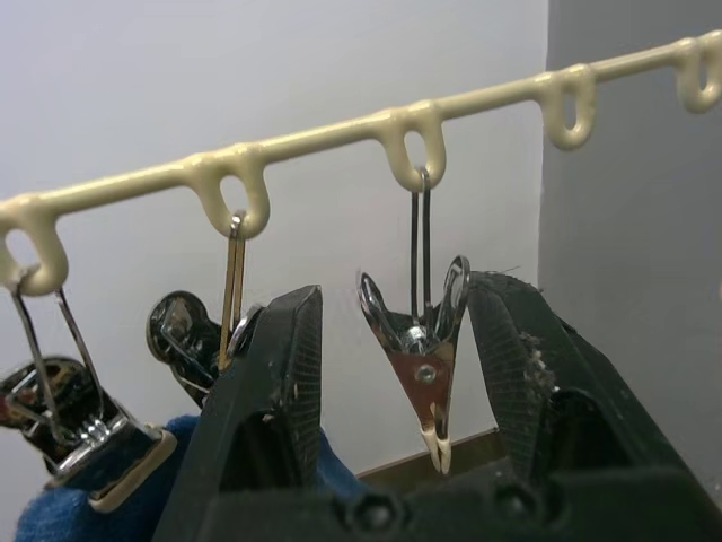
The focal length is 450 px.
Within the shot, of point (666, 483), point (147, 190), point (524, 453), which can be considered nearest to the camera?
point (666, 483)

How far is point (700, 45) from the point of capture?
134mm

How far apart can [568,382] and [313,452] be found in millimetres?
45

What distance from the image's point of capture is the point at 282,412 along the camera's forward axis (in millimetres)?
66

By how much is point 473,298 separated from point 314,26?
2.189 ft

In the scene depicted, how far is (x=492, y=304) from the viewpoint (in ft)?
0.290

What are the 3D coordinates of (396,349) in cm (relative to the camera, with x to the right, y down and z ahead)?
(0.7, 1.5, 8.5)

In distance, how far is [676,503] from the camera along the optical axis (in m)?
0.051

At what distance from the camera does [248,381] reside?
2.76 inches

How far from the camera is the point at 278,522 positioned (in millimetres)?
52

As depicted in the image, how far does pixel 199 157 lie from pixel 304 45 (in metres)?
0.642

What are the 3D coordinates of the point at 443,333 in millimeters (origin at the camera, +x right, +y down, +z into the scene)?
(16, 13, 87)

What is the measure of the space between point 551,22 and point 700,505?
0.838m

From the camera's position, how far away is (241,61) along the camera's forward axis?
0.645 m

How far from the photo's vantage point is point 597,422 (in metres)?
0.064

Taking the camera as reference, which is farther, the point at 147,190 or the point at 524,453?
the point at 147,190

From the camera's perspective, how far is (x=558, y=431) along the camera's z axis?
6.7 centimetres

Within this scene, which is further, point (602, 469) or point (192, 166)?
point (192, 166)

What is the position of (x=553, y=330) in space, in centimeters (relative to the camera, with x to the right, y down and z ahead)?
(3.2, 1.0, 7.5)

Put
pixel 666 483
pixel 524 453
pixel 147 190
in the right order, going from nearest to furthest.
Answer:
pixel 666 483 < pixel 524 453 < pixel 147 190

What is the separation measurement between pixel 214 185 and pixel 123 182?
0.043 metres

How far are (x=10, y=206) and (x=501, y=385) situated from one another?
0.127m
